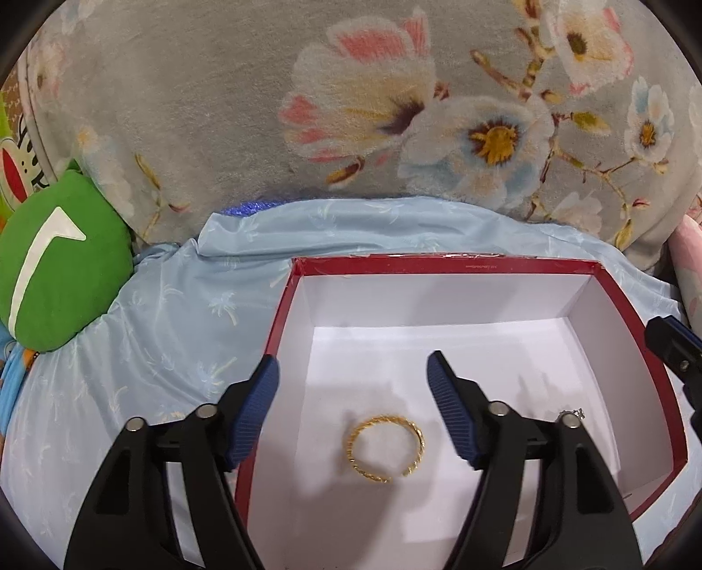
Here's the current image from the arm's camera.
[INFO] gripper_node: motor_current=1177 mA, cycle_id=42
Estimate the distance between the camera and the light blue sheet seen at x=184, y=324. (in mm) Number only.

277

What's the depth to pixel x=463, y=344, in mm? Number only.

253

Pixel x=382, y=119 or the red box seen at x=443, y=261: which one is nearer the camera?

red box seen at x=443, y=261

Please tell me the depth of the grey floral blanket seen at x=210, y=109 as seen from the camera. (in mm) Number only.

240

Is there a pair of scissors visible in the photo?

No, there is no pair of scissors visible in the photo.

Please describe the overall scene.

An open box with a white interior and a red rim rests on a pale blue patterned sheet, with a gold-coloured twisted bangle and a small silvery item inside it. Behind it is a grey plush fabric printed with large flowers, and a green cushion with a white mark lies to the left. Dark gripper fingers with blue pads extend into the view from the bottom.

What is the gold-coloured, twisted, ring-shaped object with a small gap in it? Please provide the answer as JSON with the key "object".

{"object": "bracelet"}

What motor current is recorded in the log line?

1177 mA

